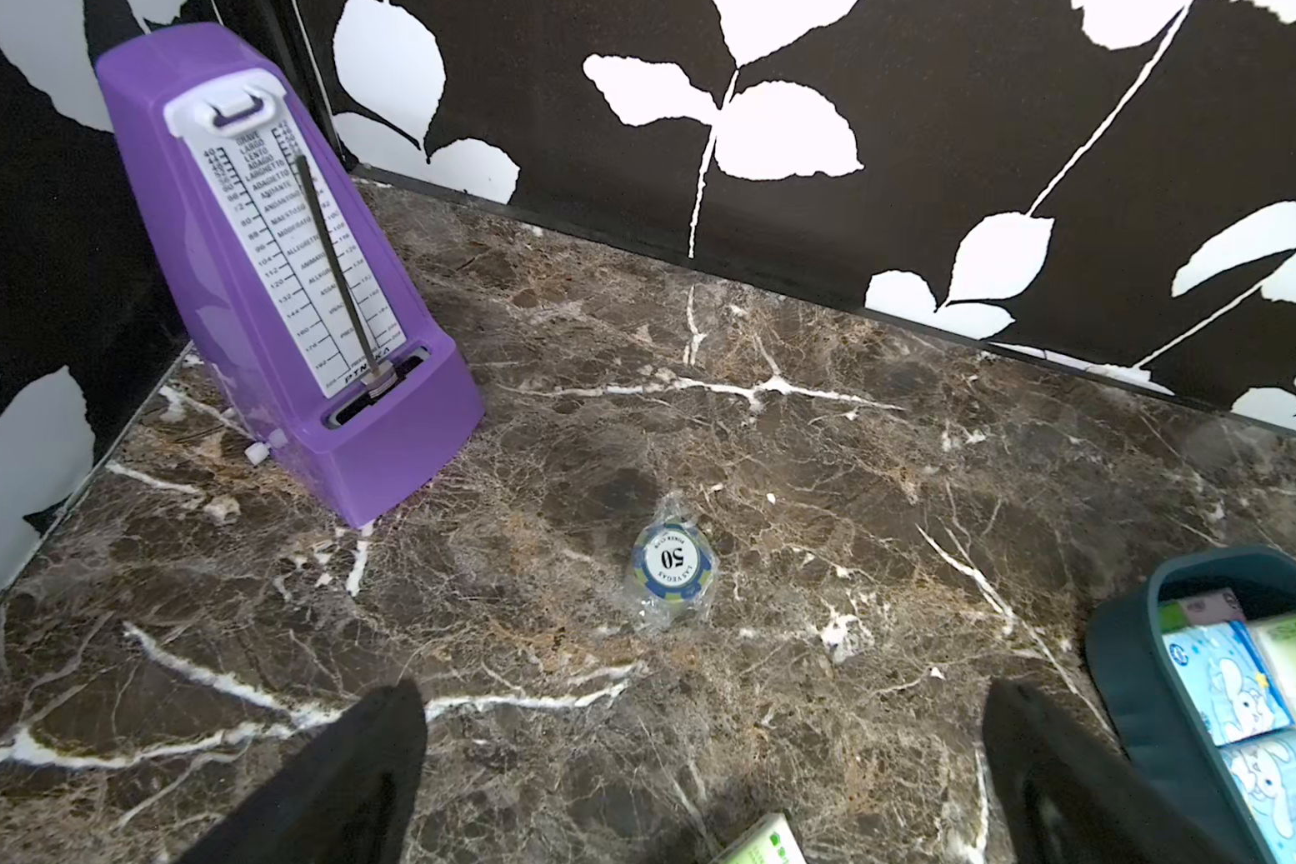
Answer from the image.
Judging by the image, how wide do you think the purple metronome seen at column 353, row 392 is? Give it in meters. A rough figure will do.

Approximately 0.09 m.

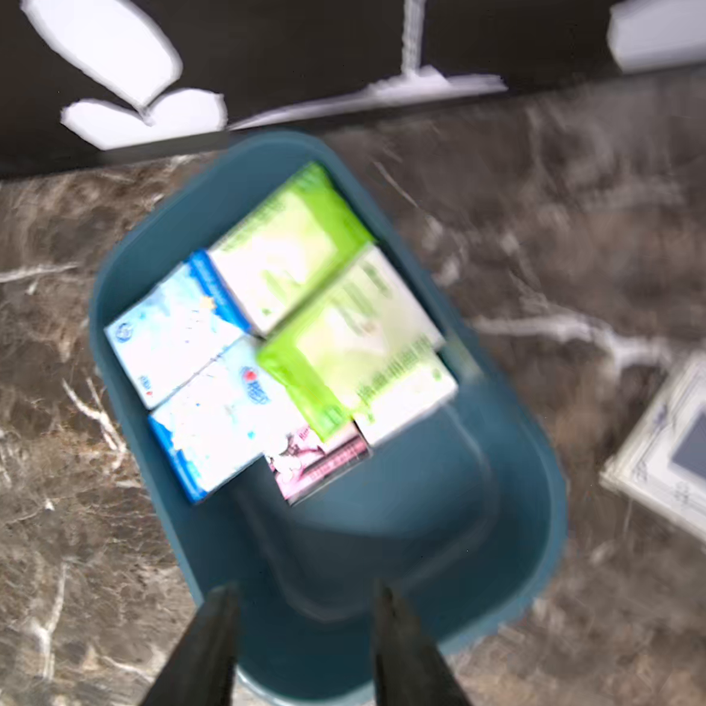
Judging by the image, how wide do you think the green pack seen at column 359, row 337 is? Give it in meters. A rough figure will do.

Approximately 0.07 m.

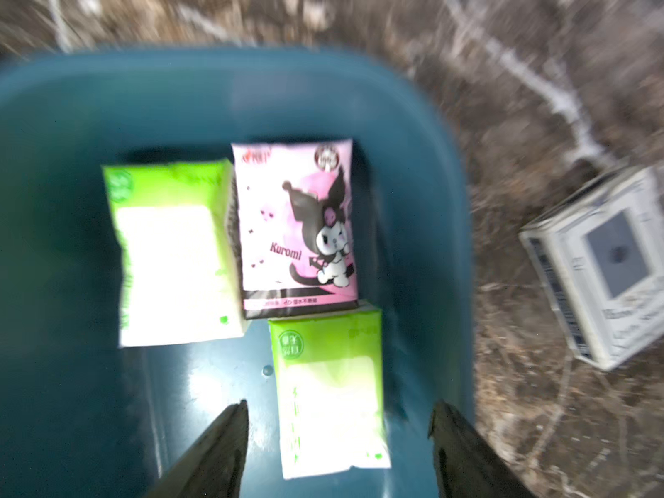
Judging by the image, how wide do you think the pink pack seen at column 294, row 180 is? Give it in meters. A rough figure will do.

Approximately 0.05 m.

